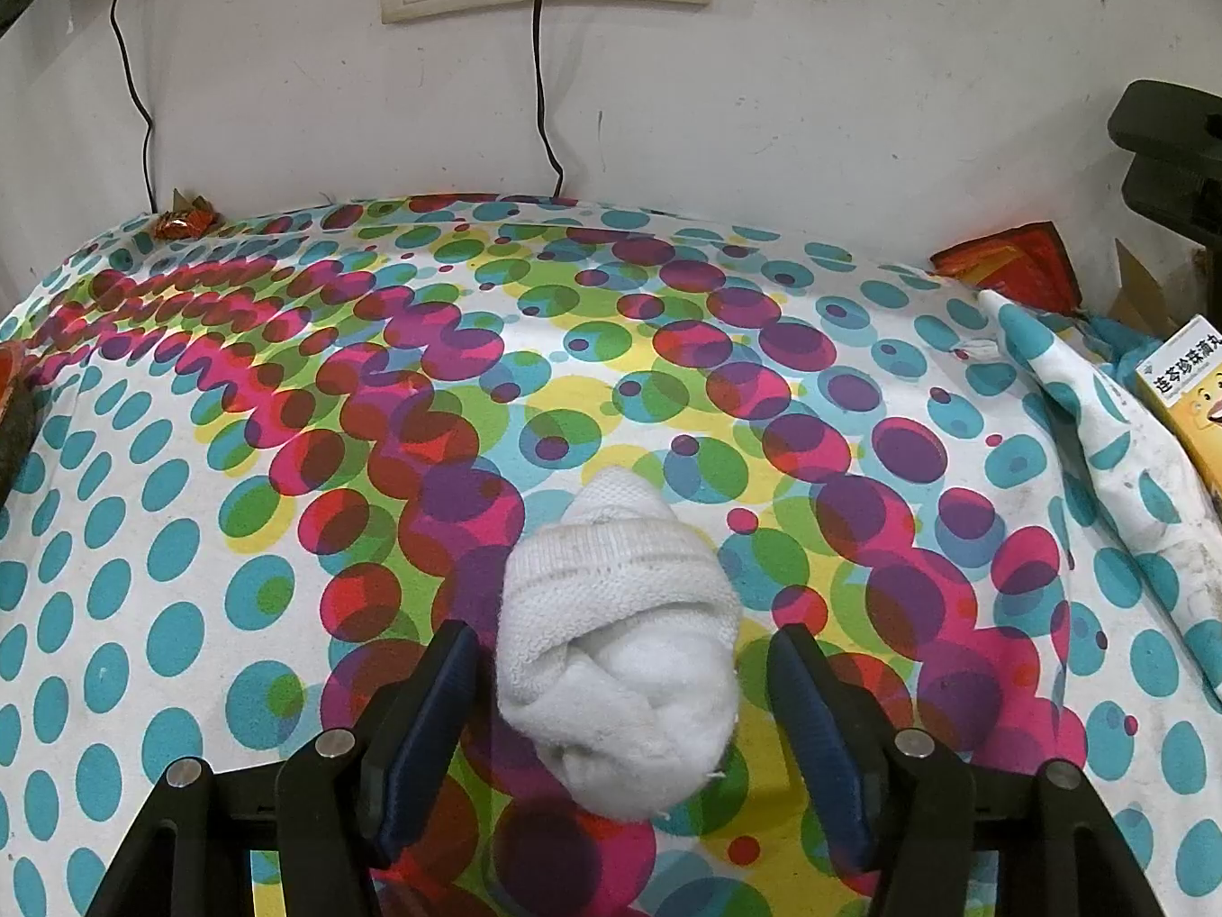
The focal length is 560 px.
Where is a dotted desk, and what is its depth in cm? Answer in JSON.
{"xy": [176, 603], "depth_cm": 12.5}
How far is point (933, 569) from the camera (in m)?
0.14
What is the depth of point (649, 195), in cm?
26.3
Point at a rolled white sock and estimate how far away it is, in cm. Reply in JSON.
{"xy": [621, 648], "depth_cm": 9.1}
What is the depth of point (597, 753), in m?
0.08
